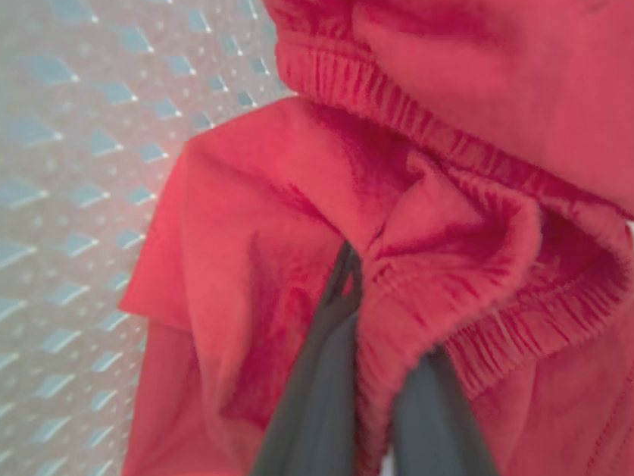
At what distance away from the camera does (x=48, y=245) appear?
0.344 feet

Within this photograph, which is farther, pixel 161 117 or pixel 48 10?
pixel 161 117

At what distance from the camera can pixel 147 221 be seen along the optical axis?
0.130 m

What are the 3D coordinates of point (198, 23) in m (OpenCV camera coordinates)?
(-0.034, -0.062, 0.110)

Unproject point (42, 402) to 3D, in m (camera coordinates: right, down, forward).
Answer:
(-0.076, 0.046, 0.116)

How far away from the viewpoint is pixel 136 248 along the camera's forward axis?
13.1cm

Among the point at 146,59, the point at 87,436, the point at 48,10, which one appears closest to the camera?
the point at 48,10

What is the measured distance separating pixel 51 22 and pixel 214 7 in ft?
0.149

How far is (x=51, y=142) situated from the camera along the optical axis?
94 millimetres

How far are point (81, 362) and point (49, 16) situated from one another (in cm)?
9.5

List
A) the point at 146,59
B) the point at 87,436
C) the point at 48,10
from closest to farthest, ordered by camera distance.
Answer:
1. the point at 48,10
2. the point at 146,59
3. the point at 87,436

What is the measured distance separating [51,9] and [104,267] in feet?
0.230

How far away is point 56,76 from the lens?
8.8cm

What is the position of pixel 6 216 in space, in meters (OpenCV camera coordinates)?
(-0.069, -0.005, 0.093)

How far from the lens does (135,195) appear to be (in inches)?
4.81

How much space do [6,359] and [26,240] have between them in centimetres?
3.1

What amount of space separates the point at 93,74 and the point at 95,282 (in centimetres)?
6.0

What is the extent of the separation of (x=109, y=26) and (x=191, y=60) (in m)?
0.026

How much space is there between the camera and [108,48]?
0.094 m

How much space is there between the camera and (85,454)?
13.1cm

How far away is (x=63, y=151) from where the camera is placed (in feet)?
0.321

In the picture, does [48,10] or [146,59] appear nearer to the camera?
[48,10]
